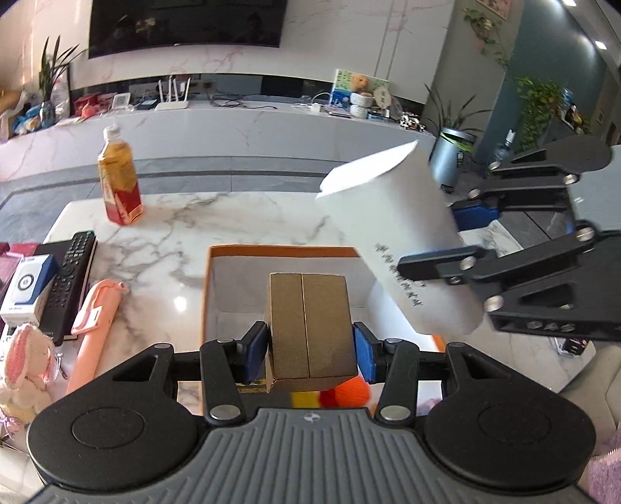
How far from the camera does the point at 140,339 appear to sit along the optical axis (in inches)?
12.25

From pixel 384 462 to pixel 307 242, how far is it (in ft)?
1.552

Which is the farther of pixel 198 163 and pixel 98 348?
pixel 198 163

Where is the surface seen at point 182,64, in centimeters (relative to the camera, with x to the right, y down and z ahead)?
(-78.2, -118.0, 134.7)

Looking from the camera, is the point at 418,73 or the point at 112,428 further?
the point at 418,73

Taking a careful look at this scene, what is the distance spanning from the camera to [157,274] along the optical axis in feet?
1.292

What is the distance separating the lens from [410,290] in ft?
0.552

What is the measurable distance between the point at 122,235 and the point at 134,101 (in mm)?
1553

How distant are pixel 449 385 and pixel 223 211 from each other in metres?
0.518

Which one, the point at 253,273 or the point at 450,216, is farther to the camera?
the point at 253,273

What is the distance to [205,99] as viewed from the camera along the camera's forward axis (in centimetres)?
152.3

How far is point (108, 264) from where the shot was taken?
0.385 meters

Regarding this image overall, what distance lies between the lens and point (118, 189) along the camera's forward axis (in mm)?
408

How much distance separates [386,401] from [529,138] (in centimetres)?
309.1

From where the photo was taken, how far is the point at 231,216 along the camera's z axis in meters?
0.529

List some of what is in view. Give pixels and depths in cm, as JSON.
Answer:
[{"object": "orange ball", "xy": [351, 392], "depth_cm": 26.5}, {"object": "white carton", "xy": [396, 240], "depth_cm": 15.2}, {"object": "marble table", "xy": [241, 217], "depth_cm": 53.2}, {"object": "orange storage box", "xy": [280, 250], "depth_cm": 31.5}, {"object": "gold-brown cardboard box", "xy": [311, 326], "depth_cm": 13.6}, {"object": "drink bottle", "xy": [118, 182], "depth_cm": 40.1}]

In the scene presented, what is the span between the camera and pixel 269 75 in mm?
1549

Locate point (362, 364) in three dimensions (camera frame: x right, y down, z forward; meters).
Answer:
(0.023, 0.046, 0.119)
